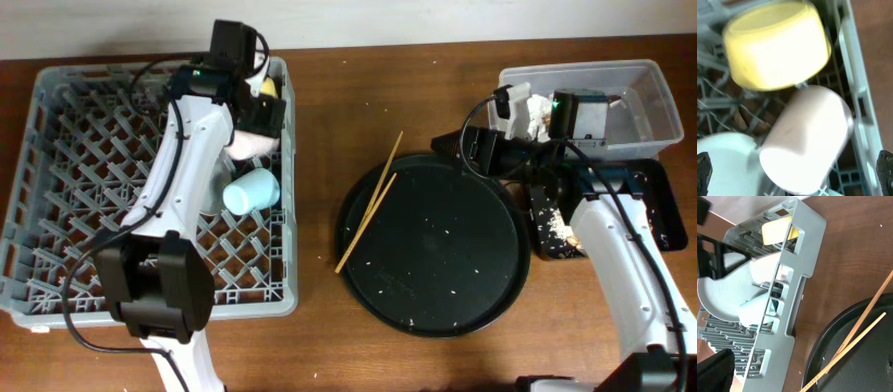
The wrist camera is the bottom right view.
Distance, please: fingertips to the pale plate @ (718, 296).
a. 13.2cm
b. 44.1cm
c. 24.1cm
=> b
